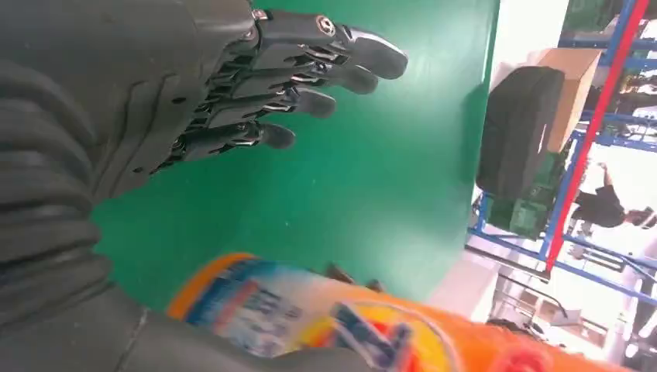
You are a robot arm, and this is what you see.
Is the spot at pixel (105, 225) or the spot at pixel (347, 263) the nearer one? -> the spot at pixel (105, 225)
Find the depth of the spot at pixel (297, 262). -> around 37.3 centimetres
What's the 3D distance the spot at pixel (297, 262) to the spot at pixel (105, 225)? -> around 20.2 centimetres
